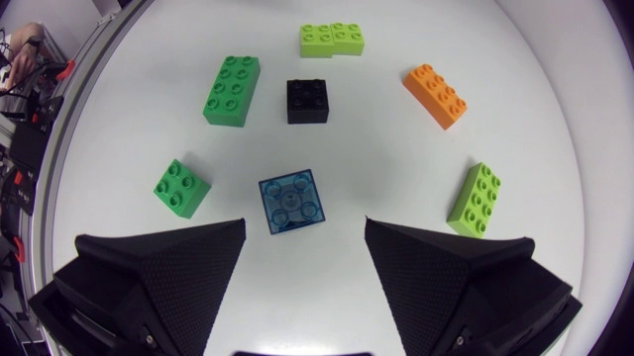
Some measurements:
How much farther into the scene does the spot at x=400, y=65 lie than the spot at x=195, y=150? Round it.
4 centimetres
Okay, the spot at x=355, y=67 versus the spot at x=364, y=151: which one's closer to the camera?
the spot at x=364, y=151
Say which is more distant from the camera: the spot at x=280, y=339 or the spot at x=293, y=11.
the spot at x=293, y=11
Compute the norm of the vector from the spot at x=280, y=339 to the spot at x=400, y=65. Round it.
28 centimetres
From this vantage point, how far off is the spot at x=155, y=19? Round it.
24 centimetres
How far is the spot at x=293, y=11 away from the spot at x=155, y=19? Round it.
23 centimetres
